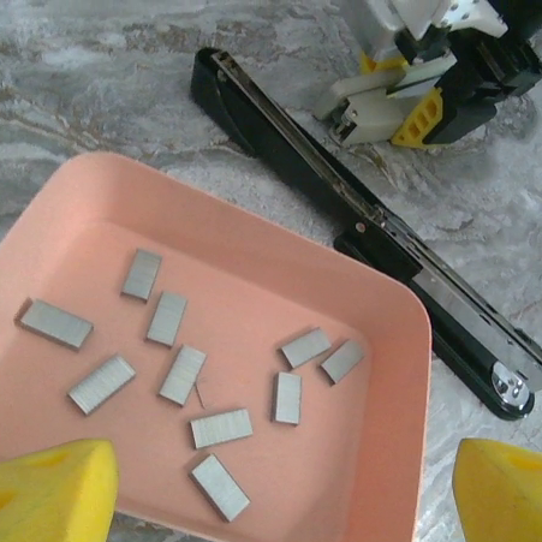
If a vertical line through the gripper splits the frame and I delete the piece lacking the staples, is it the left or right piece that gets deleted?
Right.
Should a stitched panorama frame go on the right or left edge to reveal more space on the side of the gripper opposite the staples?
Right.
